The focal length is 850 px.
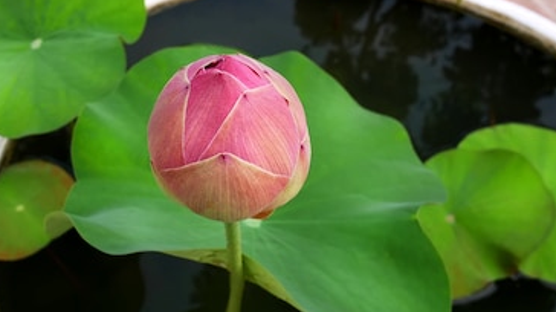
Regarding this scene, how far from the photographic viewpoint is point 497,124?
0.82 m

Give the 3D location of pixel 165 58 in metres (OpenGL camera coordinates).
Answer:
(-0.08, 0.07, -0.61)

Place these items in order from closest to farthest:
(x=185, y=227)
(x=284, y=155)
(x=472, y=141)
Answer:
(x=284, y=155), (x=185, y=227), (x=472, y=141)

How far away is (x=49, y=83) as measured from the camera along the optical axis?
61 cm

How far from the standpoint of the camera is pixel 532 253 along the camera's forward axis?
0.71 metres

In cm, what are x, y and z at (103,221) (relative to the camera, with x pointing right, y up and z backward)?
(-10, -4, -50)

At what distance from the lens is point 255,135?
0.38 metres

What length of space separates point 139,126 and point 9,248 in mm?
141

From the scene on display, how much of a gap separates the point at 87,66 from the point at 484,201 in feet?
1.10

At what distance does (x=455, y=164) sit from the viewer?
0.72 meters

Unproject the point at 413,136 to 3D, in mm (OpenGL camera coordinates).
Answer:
(127, 18, -811)

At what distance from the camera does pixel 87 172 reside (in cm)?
56

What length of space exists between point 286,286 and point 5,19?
1.09 feet

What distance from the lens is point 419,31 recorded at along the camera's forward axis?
2.80 ft

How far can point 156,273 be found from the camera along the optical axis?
0.70 metres

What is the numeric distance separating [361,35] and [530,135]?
19 cm

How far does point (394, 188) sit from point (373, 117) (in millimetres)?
69

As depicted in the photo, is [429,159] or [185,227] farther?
[429,159]

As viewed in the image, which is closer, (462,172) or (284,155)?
(284,155)

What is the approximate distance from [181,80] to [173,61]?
0.21 m

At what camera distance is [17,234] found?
0.64m

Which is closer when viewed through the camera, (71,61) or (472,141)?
(71,61)

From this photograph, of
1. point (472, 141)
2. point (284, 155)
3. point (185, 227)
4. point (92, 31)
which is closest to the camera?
point (284, 155)
